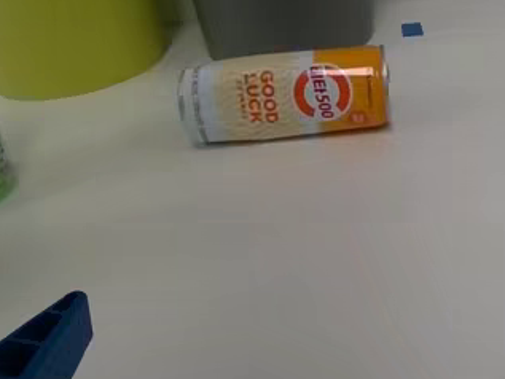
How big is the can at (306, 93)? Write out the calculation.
True size ≈ 13.1 cm
Edges: (179, 104), (387, 87)
Size in the image = √((387 - 179)² + (104 - 87)²) = 209 px
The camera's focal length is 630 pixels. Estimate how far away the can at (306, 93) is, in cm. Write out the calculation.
Distance from the camera = focal length × true size / size in the image = 630 × 13.1 / 209 = 39.5 cm
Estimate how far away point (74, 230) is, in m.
0.348
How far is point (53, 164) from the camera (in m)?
0.421
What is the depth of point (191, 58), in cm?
58.2
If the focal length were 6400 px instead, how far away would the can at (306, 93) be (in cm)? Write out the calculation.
Distance from the camera = focal length × true size / size in the image = 6400 × 13.1 / 209 = 401.1 cm
